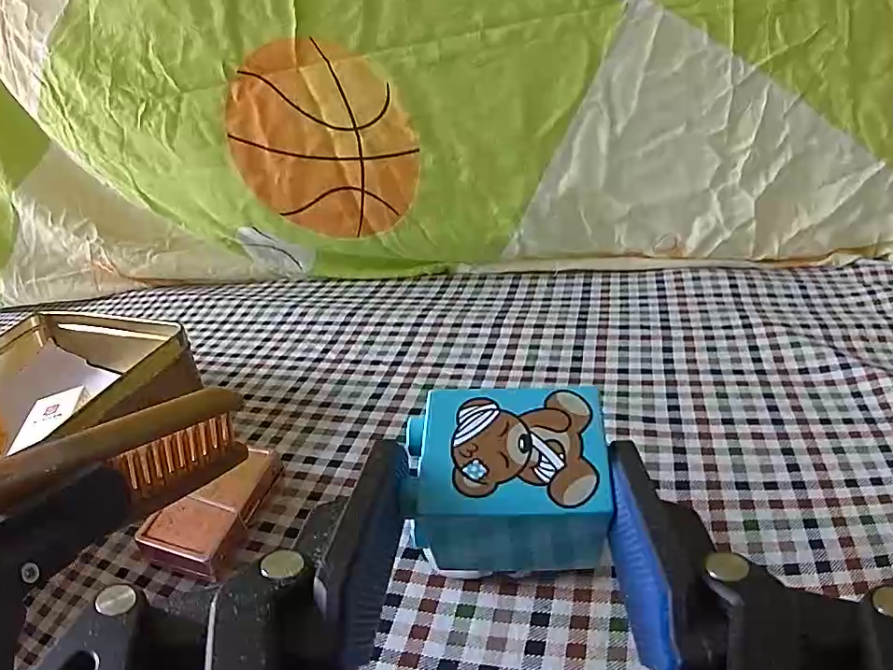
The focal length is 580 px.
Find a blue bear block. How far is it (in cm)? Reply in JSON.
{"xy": [511, 488], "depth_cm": 10.7}
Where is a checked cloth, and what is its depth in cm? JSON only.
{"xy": [864, 424], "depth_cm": 25.2}
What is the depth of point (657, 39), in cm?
36.1
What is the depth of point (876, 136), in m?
0.371
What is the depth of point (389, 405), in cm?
31.2
